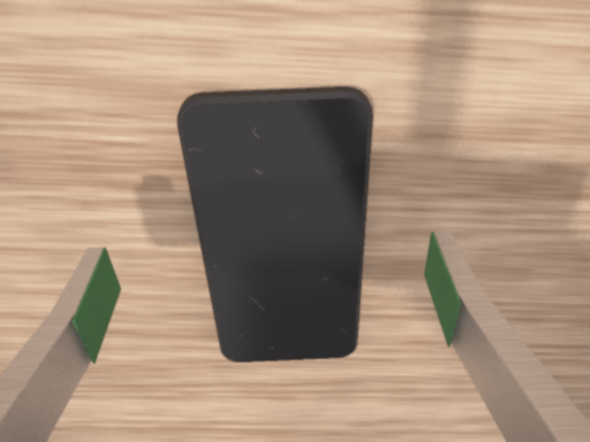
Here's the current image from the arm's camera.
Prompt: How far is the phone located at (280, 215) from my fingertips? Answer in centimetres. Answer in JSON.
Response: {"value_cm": 4.2}

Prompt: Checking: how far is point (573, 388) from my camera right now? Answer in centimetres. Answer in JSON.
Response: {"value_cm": 30.1}

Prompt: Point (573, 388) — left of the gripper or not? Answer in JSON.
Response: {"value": false}

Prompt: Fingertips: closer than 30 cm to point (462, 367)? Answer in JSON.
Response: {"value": true}

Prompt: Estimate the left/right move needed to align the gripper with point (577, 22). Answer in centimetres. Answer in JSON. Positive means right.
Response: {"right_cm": 10.8}

